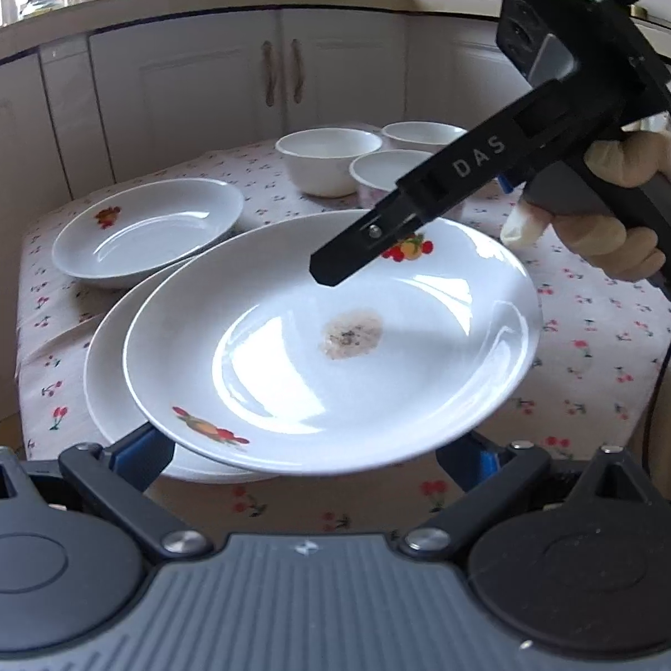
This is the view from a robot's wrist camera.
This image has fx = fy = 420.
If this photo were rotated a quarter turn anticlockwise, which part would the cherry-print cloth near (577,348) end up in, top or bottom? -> Top
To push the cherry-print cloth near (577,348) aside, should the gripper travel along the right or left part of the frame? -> Right
